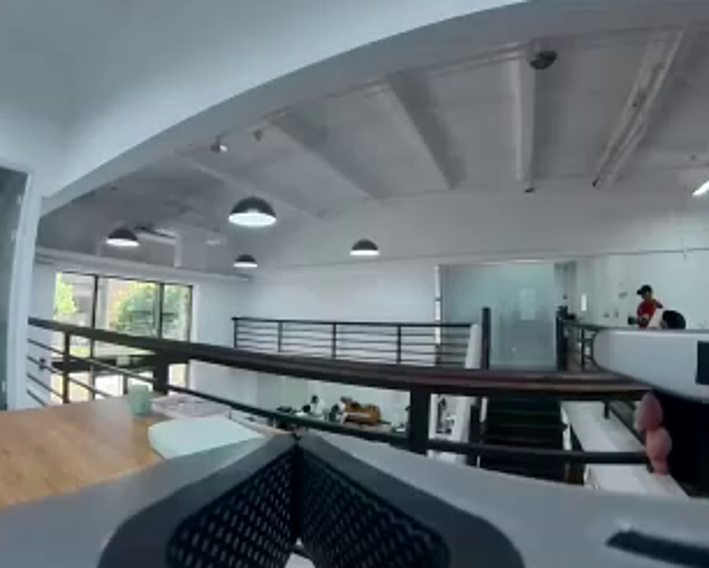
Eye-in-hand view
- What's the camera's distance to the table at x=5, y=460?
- about 0.53 metres
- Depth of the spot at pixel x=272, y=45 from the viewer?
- about 1.35 metres
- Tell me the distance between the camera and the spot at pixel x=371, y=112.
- about 4.15 metres
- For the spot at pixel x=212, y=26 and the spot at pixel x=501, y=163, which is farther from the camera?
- the spot at pixel x=501, y=163
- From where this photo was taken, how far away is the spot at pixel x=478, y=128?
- about 4.55 metres
